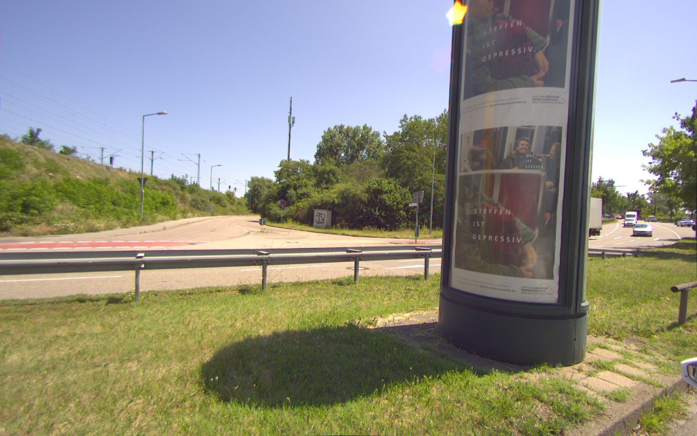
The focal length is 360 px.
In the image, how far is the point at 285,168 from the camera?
54.6 metres

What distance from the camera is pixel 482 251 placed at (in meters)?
3.55

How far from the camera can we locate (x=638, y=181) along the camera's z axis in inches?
783

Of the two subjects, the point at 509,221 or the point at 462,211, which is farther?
the point at 462,211

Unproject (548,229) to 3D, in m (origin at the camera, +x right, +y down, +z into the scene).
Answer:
(1.85, 0.08, 3.36)

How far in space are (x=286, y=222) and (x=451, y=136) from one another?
38544 millimetres

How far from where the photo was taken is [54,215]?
20.4 m

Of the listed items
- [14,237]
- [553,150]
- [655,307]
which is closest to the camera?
[553,150]

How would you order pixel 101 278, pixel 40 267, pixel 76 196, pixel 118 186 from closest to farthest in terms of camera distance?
pixel 40 267
pixel 101 278
pixel 76 196
pixel 118 186

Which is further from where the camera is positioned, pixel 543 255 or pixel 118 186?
pixel 118 186

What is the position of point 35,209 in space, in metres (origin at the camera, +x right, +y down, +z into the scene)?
(-17.85, -0.62, 20.22)

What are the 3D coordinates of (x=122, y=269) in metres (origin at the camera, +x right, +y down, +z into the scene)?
(-3.72, 0.76, 5.80)

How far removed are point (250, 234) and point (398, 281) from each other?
19.7 meters

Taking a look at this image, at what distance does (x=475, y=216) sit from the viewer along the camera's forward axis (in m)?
3.67

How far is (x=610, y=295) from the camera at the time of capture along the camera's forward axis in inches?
277

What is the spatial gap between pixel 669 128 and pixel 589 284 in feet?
55.1

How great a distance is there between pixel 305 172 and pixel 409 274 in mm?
50648

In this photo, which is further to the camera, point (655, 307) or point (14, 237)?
point (14, 237)

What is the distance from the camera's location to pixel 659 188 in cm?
1858

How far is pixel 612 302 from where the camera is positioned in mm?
6225

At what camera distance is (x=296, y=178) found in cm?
5183

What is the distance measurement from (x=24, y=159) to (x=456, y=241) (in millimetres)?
30859

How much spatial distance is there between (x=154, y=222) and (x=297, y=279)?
25993mm
